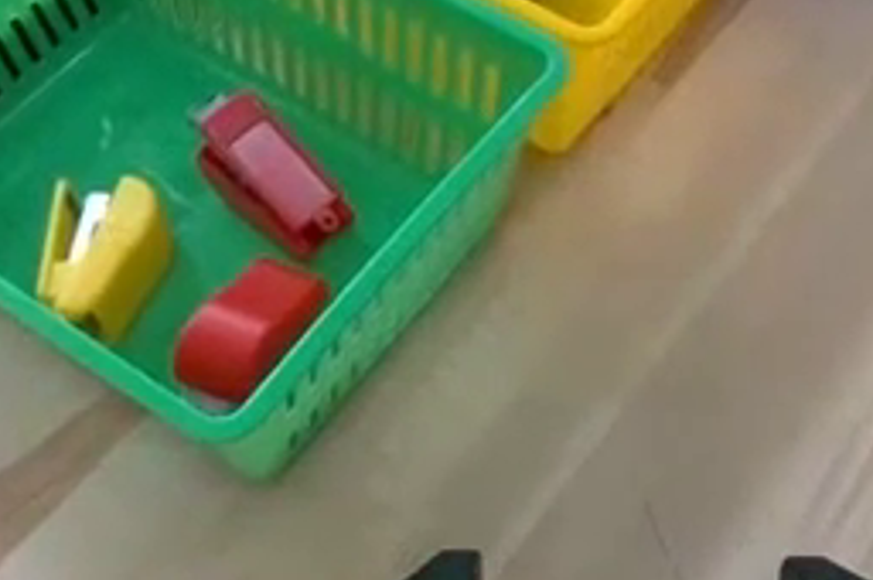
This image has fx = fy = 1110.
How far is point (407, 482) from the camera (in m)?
0.249
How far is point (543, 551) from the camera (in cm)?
24.2
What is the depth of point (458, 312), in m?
0.269
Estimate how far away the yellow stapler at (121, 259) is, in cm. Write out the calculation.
True size ≈ 2.6 cm
Edge pixels: (47, 245), (164, 267)
Size in the image = √((164 − 47)² + (267 − 245)²) = 119 px
Depth = focal length × true size ÷ size in the image = 1110 × 2.6 ÷ 119 = 24.3 cm
